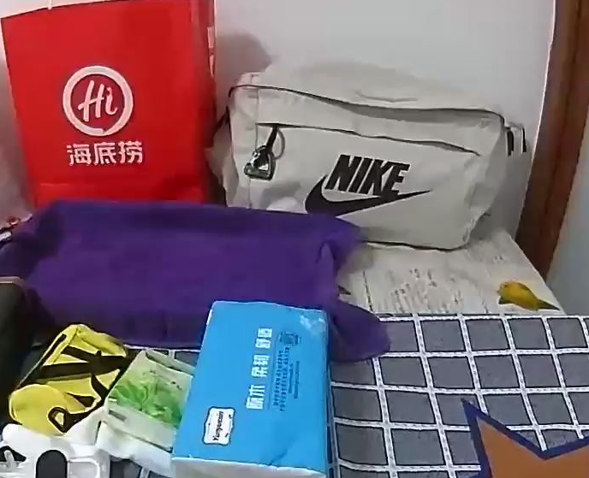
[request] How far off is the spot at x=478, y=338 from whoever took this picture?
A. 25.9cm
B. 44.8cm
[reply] B. 44.8cm
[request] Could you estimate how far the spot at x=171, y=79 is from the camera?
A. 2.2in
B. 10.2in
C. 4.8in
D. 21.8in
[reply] D. 21.8in
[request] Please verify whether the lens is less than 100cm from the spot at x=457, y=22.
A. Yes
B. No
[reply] A. Yes
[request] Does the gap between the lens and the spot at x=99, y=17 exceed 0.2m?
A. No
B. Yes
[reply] B. Yes
